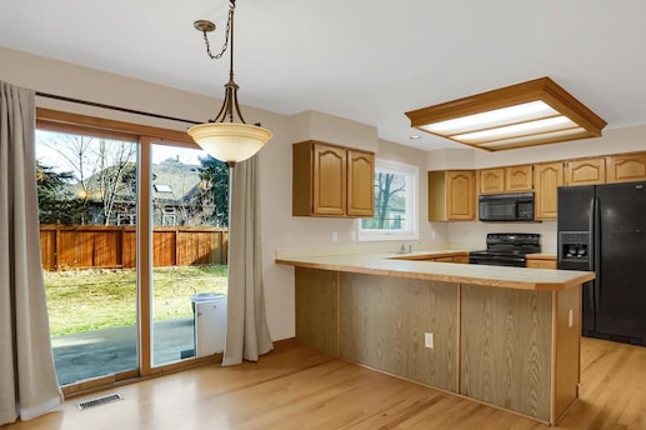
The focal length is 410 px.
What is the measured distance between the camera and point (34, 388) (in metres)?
2.73

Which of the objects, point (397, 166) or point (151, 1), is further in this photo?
point (397, 166)

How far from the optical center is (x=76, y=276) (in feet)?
10.6

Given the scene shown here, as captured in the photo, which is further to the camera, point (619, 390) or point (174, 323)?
point (174, 323)

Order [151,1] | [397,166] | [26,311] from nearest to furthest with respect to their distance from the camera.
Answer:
[151,1]
[26,311]
[397,166]

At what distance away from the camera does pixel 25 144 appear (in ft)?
9.32

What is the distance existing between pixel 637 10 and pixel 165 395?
396 centimetres

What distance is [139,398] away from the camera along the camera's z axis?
3.02 metres

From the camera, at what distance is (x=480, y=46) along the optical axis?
2.78 metres

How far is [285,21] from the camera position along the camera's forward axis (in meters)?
2.49

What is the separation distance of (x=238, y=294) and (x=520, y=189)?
410 cm

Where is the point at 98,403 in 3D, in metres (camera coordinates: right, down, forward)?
(-1.64, 1.37, 2.93)

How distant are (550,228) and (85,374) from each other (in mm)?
5693

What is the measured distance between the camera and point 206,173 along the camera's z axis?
3978 millimetres

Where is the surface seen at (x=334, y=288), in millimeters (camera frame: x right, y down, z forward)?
(114, 736, 4050)

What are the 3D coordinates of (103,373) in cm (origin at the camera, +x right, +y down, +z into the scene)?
(-179, 129, 329)

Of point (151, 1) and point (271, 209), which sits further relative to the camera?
point (271, 209)

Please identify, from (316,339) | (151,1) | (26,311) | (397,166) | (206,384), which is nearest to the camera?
(151,1)

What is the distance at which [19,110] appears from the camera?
281cm

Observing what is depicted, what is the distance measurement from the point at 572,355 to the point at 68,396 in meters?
3.74

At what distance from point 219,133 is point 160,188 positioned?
181 centimetres

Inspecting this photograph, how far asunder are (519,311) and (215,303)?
2670 mm

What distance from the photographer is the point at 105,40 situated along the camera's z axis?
2753 millimetres
